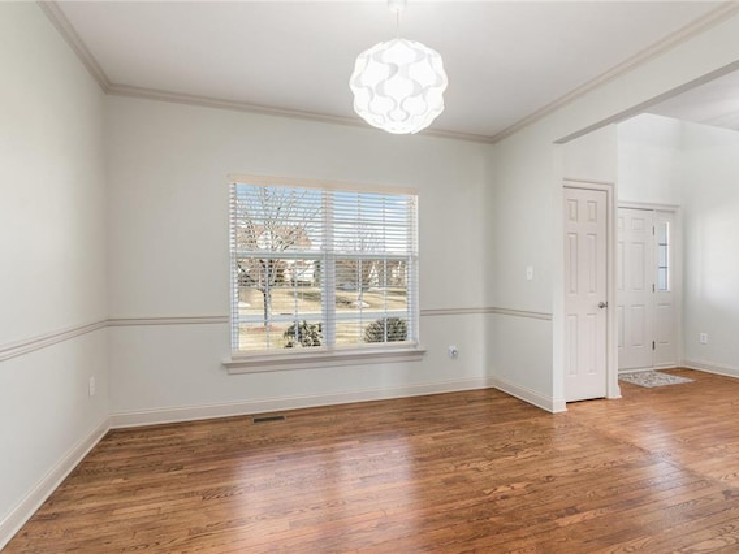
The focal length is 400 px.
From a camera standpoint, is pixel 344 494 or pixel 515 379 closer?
pixel 344 494

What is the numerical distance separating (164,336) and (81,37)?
2.11 m

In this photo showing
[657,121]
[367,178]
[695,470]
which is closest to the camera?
[695,470]

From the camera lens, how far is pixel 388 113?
2.15 m

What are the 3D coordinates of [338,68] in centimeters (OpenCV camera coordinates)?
(-21, -148, 284)

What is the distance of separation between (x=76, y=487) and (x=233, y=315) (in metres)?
1.52

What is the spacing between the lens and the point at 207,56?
2702 mm

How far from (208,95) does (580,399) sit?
168 inches

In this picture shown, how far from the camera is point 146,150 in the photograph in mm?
3224

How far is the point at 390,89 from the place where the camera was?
2.01 metres

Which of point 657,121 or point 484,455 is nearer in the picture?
point 484,455

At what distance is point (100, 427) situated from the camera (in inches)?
118

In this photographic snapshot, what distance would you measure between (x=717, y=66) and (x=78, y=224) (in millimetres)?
3963

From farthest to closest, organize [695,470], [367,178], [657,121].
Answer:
1. [657,121]
2. [367,178]
3. [695,470]

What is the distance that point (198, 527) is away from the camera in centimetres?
193

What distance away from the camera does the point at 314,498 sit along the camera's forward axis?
216 centimetres

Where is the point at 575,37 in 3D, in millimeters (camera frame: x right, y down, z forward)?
(1274, -1481, 2445)

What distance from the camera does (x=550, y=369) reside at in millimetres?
3487

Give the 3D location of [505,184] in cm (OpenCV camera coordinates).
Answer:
(140, -95, 408)

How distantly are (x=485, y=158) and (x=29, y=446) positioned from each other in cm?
423

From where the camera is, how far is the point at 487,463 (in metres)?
2.53

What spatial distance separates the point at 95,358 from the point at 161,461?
0.93 metres
